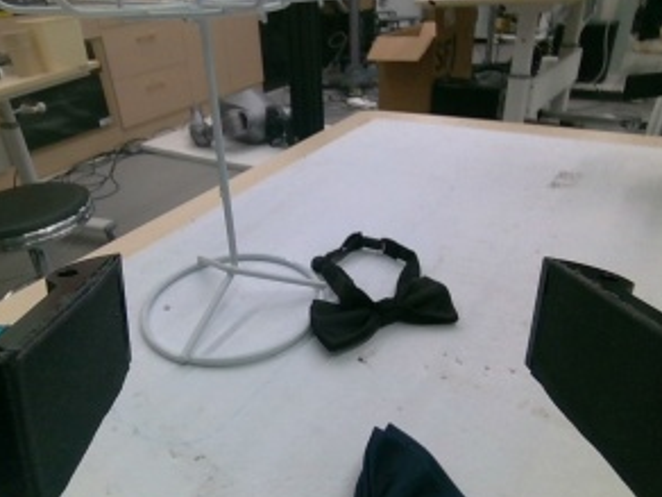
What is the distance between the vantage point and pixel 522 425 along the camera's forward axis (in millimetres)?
267

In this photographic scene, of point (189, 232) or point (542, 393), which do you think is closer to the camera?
point (542, 393)

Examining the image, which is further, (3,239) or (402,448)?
(3,239)

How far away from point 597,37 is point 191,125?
2.370 metres

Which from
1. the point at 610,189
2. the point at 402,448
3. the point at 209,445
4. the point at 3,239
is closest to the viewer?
the point at 402,448

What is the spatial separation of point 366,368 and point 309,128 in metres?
1.405

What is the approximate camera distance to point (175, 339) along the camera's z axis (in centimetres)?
33.1

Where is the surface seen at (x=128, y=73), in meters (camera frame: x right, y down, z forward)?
(-1.130, -0.973, 2.643)

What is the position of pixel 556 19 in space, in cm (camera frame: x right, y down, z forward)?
(124.8, -127.9, 289.7)

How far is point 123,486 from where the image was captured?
0.766 feet

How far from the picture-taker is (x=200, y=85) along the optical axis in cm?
307.3

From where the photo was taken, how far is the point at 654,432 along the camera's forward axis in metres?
0.072

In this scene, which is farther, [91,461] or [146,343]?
[146,343]

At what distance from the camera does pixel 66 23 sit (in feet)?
4.715

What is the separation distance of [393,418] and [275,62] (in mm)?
3540

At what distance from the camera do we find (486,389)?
0.289 metres

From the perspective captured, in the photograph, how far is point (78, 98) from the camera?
8.300ft

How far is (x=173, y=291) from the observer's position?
0.382 meters

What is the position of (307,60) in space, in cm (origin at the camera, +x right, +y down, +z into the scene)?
(-7.8, -58.8, 154.4)

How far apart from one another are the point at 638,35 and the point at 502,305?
398.9 cm

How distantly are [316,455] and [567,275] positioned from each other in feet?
0.634

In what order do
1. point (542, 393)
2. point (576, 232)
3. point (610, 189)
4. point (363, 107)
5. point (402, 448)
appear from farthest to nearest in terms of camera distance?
1. point (363, 107)
2. point (610, 189)
3. point (576, 232)
4. point (542, 393)
5. point (402, 448)

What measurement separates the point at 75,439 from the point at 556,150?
0.642 metres
